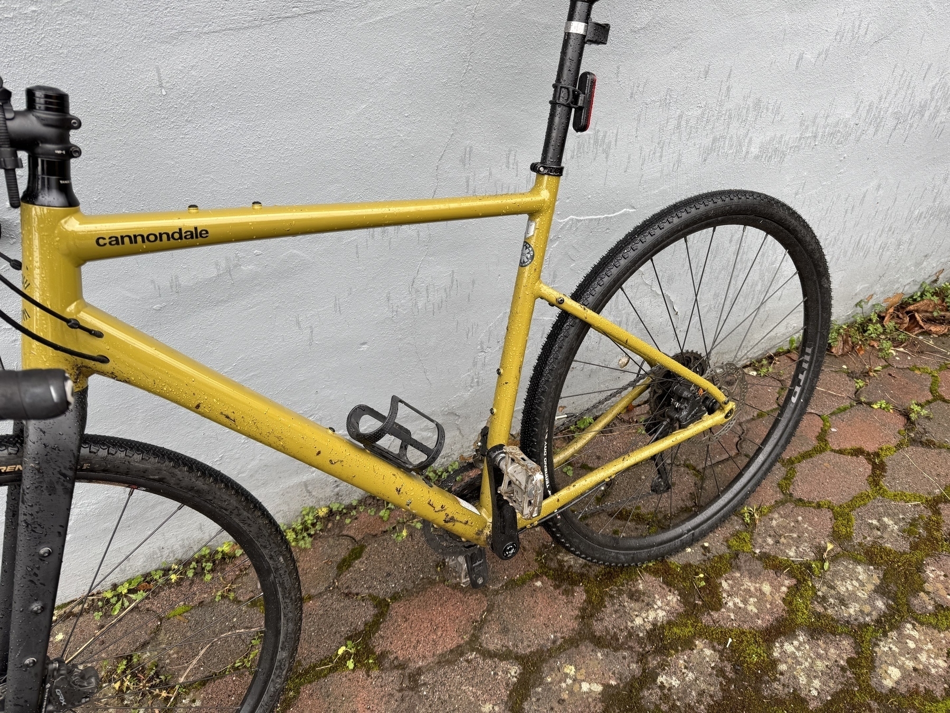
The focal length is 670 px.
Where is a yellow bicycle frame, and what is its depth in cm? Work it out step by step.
Pixel: (260, 414)
Edges: (27, 278), (728, 414)
Apparent size = sqrt((728 - 27)^2 + (414 - 278)^2) = 714 px
Physical size: about 89.2 cm
Depth = focal length * physical size / apparent size = 670 * 89.2 / 714 = 83.7 cm
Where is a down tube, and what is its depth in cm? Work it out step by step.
Pixel: (271, 424)
Edges: (77, 316), (484, 532)
Apparent size = sqrt((484 - 77)^2 + (532 - 316)^2) = 461 px
Physical size: about 61.1 cm
Depth = focal length * physical size / apparent size = 670 * 61.1 / 461 = 88.8 cm
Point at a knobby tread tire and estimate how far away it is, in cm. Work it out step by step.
Pixel: (601, 296)
Edges: (553, 535), (761, 193)
Apparent size = sqrt((761 - 553)^2 + (535 - 193)^2) = 400 px
Physical size: about 67.1 cm
Depth = focal length * physical size / apparent size = 670 * 67.1 / 400 = 112.4 cm
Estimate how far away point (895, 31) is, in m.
1.56
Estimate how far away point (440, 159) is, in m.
1.21
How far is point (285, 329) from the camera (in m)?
1.26
